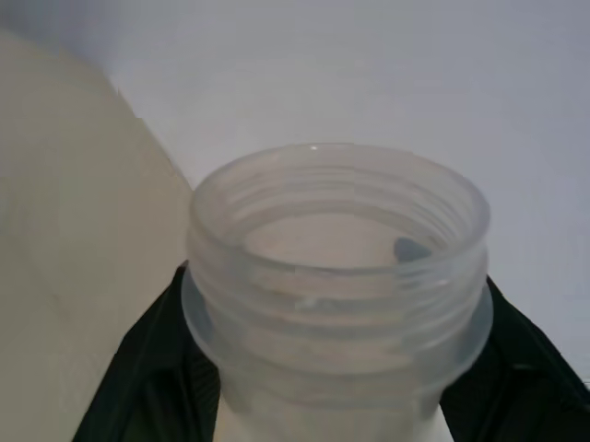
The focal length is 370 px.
From the look of it, the point at [529, 342] is 6.5 centimeters from the camera.
The direct distance between the point at [186, 414] and the point at [194, 320] works out to 1.7 centimeters.
The range from the camera to the point at [563, 363] is 6.4 centimeters.
As the crow flies, the point at [158, 340] to the point at [529, 342] is 6.7 centimeters.
In the real scene, the point at [563, 363] and the point at [194, 414] are separated by 6.7 centimeters, point to point.
From the lens, the point at [158, 340] is about 6.5 centimeters away.
